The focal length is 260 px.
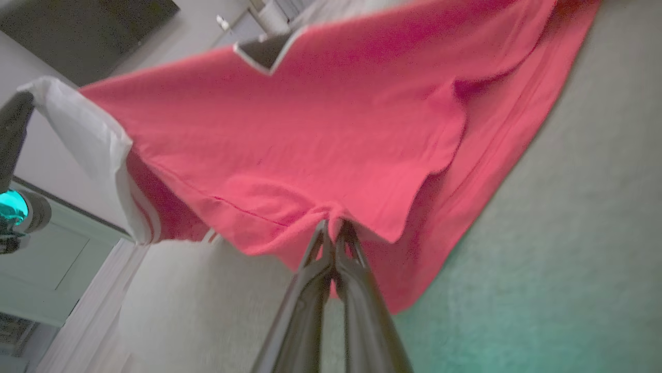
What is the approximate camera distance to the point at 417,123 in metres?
0.159

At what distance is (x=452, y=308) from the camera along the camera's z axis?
105mm

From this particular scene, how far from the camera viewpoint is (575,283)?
3.27 inches

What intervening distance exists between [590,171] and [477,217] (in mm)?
42

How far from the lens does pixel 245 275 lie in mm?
213

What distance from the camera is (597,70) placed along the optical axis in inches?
4.04

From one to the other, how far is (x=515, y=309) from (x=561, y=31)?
142 mm

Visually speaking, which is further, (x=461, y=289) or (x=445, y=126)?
(x=445, y=126)

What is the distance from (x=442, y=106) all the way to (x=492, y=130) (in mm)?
35

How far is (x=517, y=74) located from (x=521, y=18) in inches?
1.33

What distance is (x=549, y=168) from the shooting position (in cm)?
10.0

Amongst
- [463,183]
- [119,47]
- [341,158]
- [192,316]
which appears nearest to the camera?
[463,183]

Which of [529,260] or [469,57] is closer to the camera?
[529,260]

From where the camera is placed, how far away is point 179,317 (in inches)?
10.63

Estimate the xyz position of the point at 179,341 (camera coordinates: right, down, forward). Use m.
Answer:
(-0.155, 0.138, 0.255)

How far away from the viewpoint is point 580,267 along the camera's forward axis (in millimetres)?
84

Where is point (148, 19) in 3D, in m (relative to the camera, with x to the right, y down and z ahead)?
(-1.504, -1.542, 2.012)

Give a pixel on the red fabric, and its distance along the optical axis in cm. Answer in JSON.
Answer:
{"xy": [311, 129], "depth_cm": 19.1}
